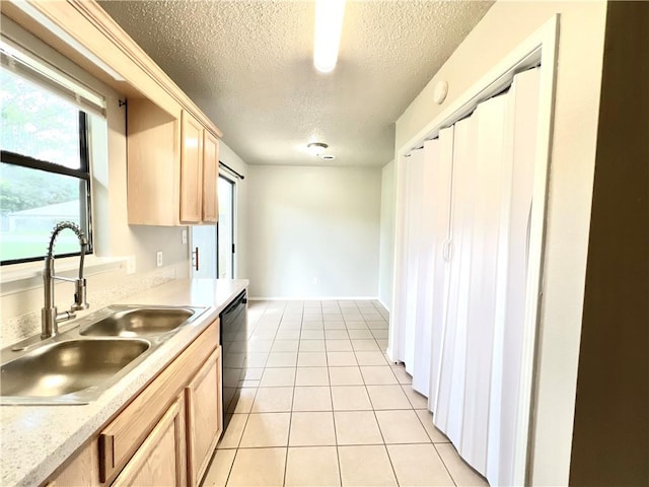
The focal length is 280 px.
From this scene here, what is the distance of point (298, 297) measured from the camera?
5.23 m

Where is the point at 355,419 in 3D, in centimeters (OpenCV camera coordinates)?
(22, 124, 201)

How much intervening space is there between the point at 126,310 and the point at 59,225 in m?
0.59

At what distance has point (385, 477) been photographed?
1.55 m

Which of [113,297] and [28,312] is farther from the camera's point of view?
[113,297]

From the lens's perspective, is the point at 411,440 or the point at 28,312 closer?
the point at 28,312

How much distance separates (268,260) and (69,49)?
4087 millimetres

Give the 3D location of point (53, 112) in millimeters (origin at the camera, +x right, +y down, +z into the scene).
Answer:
(-1349, -653, 1415)

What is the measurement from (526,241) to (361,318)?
10.7ft

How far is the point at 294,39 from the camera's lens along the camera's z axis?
1.60 m

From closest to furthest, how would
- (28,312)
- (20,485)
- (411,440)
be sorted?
(20,485), (28,312), (411,440)

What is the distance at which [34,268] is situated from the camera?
120 centimetres

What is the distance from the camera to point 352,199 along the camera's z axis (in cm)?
516

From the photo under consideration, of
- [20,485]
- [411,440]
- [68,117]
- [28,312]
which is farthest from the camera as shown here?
[411,440]

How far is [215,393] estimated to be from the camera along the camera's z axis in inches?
63.4

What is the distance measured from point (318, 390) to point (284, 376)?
0.38 metres

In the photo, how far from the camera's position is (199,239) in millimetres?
3334

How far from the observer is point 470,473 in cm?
158

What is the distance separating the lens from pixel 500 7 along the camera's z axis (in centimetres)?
130

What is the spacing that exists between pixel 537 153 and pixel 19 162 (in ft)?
6.89

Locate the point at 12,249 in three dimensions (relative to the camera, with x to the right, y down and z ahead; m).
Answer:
(-1.32, 0.02, 1.20)

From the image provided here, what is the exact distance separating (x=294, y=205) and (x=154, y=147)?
3366 mm

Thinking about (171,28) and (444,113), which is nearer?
(171,28)
